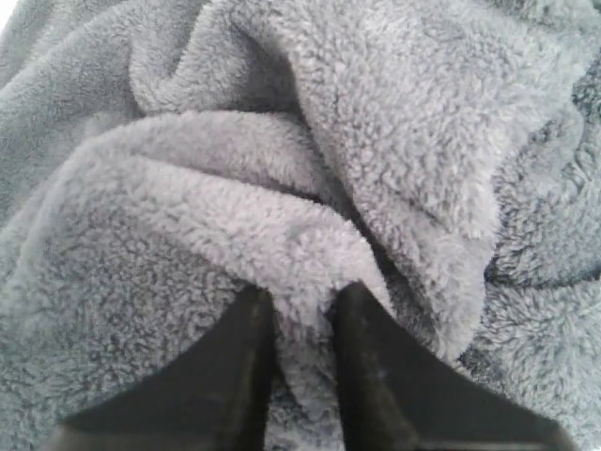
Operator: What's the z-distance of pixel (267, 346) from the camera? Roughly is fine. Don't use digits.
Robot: Ninety-nine millimetres
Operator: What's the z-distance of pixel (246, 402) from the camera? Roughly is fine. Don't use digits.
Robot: Seventy millimetres
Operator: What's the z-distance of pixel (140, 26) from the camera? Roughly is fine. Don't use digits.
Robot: One hundred seventy millimetres
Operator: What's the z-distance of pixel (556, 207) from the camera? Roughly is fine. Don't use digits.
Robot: One hundred twenty-seven millimetres
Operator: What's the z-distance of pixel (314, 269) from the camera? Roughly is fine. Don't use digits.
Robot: One hundred six millimetres
